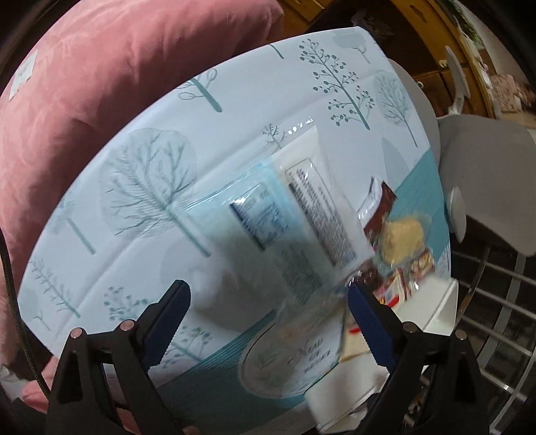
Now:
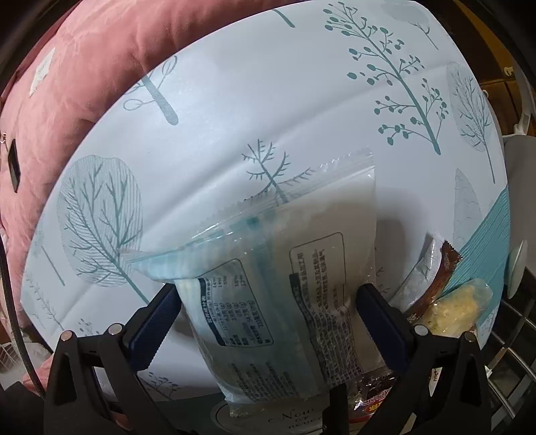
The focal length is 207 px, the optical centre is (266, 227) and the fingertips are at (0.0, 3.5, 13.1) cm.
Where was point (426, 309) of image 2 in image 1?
[381, 227]
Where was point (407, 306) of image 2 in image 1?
[367, 220]
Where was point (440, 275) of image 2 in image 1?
[385, 204]
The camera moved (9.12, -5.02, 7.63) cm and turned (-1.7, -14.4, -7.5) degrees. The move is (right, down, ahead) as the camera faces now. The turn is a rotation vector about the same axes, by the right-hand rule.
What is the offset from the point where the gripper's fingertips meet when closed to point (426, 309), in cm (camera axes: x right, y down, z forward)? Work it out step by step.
Match in image 1: (381, 227)
Lens distortion: too large to triangulate
Depth ≈ 12.2 cm
Right of the camera ≈ 13.1 cm
Down from the camera ≈ 6.8 cm
Offset = (right, down, depth) - fingertips = (13.1, 6.8, 12.2) - (0.0, 3.5, 13.1) = (13.1, 3.3, -0.9) cm
Is that point where the fingertips would close? no
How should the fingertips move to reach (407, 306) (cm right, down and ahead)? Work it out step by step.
Match in image 1: (367, 220)
Lens distortion: too large to triangulate
Depth ≈ 11.2 cm
Right of the camera ≈ 9.8 cm
Down from the camera ≈ 5.5 cm
Offset = (right, down, depth) - fingertips = (9.8, 5.5, 11.2) - (0.0, 3.5, 13.1) = (9.8, 2.0, -1.9) cm
Is that point where the fingertips would close? no
